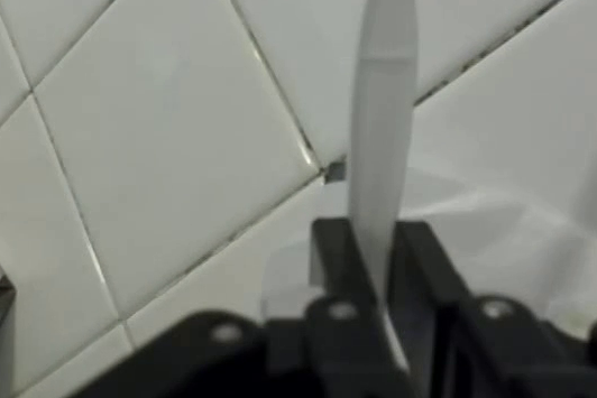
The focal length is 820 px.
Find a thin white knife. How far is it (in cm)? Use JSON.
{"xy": [383, 104], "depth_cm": 16.3}
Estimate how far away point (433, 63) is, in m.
0.246
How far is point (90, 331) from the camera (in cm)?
34.3
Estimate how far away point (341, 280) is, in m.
0.140
